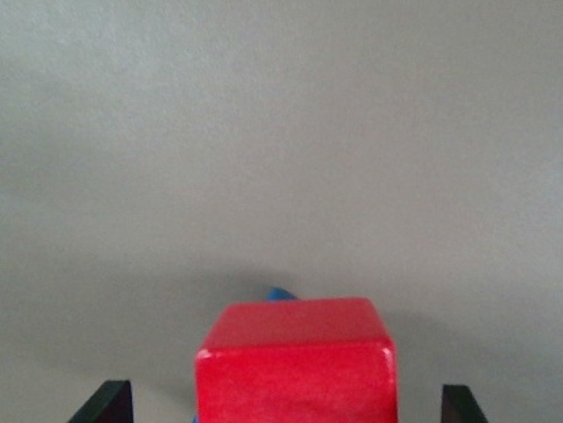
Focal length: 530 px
Which way should you move, and how far in each direction, so you point directly at the red block at column 294, row 374? Right 0.2 cm and up 2.0 cm.
